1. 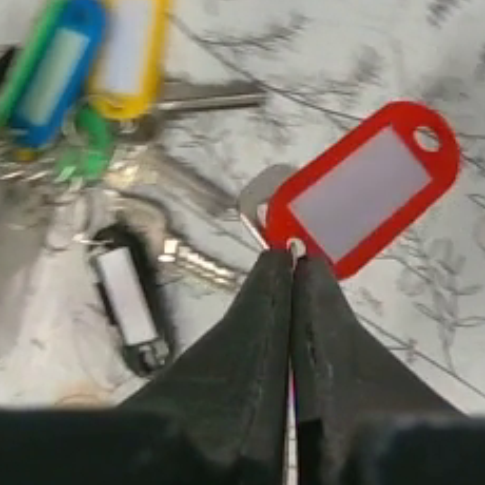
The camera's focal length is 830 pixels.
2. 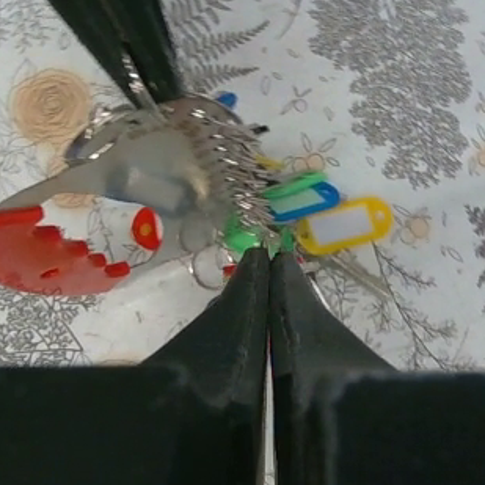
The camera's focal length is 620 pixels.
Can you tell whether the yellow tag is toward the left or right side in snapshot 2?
Right.
